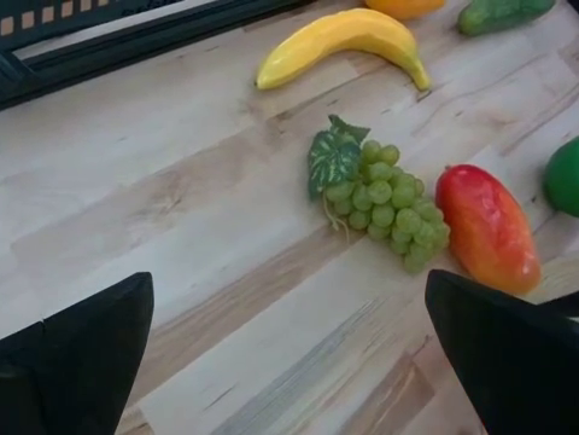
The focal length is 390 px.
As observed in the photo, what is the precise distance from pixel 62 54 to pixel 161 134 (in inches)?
3.68

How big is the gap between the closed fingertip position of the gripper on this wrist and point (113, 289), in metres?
0.047

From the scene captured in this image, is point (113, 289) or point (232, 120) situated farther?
point (232, 120)

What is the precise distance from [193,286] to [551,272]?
0.349 m

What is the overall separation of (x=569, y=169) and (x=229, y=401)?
394 mm

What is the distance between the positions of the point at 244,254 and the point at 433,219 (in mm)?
152

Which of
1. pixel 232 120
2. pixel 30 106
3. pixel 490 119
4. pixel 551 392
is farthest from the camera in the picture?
pixel 490 119

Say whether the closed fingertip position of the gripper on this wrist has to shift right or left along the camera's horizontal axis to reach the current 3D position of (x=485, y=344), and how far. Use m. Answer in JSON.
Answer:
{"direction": "right", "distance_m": 0.042}

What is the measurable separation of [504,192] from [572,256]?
0.493 feet

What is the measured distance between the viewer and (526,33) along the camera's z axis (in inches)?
21.30

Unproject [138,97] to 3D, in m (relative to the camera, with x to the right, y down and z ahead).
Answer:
(-0.124, -0.098, 0.310)

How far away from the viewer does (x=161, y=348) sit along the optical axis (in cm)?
25.4

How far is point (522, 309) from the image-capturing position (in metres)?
0.083

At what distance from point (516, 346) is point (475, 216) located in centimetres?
27.8

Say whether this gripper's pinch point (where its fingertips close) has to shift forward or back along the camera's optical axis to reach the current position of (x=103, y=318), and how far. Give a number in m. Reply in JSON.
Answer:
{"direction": "back", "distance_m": 0.035}

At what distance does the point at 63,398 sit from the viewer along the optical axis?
6.2cm

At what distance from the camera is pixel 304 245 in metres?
0.319

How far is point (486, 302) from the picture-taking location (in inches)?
3.42

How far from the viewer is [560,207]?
16.99 inches

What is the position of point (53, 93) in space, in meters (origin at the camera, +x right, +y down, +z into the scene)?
(-0.182, -0.096, 0.285)

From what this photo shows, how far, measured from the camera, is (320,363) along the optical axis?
0.955 ft

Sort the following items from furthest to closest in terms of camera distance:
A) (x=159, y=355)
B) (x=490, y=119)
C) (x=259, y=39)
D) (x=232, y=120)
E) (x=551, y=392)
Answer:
1. (x=490, y=119)
2. (x=259, y=39)
3. (x=232, y=120)
4. (x=159, y=355)
5. (x=551, y=392)

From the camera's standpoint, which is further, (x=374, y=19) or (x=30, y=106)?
(x=374, y=19)

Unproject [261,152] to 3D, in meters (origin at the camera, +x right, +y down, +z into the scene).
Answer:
(-0.025, -0.055, 0.334)

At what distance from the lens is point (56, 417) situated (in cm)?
6.1

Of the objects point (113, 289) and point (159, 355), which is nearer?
point (113, 289)

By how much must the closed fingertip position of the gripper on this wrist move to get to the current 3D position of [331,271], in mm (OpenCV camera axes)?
(33, 23, 210)
